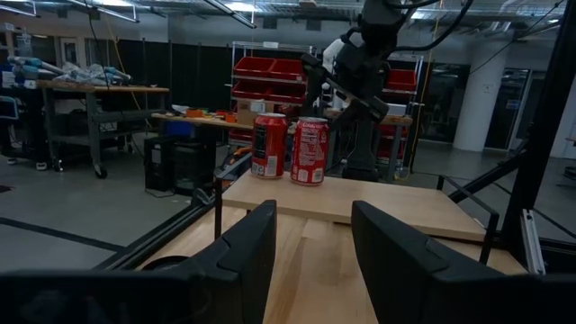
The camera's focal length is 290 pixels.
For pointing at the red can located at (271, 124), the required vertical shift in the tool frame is down.
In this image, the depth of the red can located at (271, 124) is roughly 54.1 cm.
